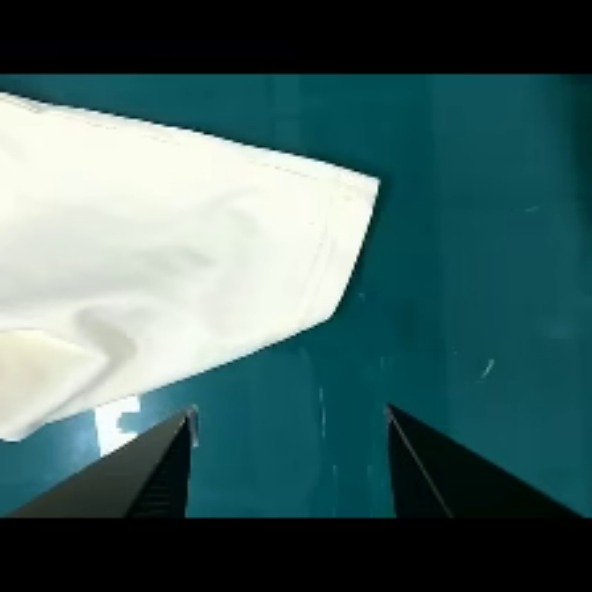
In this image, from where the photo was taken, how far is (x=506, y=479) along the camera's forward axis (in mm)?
118

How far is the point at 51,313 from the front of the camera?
0.283 metres

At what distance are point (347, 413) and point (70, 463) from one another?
5.89 inches

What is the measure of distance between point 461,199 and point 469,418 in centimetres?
10.9

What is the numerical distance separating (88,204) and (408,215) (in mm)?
156

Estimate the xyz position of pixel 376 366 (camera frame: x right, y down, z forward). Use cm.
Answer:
(6.0, 1.9, 30.4)

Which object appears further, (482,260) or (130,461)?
(482,260)

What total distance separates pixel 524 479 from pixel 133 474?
248 millimetres

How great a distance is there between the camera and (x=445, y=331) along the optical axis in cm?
30.0

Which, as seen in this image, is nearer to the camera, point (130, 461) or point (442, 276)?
point (130, 461)

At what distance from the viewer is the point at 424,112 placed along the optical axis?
286 mm

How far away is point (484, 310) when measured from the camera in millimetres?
297

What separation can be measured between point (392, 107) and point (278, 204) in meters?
0.070

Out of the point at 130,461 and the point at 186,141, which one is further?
the point at 186,141

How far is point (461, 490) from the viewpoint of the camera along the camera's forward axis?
4.48 inches

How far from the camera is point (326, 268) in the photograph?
292mm

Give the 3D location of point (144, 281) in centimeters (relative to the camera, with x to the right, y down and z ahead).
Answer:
(-5.4, -2.3, 29.0)

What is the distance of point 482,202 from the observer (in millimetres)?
290

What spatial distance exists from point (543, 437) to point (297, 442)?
12.3 centimetres

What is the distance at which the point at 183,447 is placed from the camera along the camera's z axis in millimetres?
157

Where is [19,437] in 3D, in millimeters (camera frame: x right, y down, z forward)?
(-122, 56, 311)
